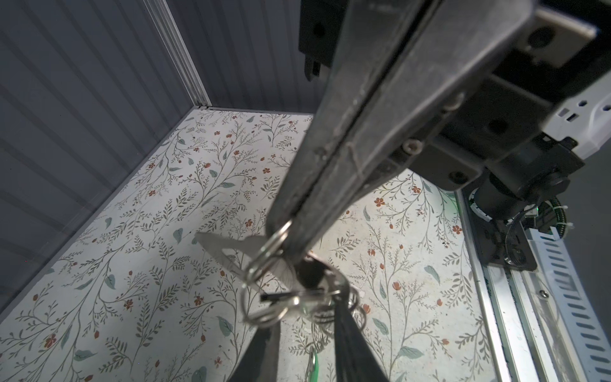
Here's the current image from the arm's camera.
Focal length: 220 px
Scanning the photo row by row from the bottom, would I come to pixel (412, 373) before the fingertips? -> yes
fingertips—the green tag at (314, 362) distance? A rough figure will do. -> about 23 cm
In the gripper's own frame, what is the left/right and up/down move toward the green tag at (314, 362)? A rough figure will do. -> 1 cm to the right, 21 cm down
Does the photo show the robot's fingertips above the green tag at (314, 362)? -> yes
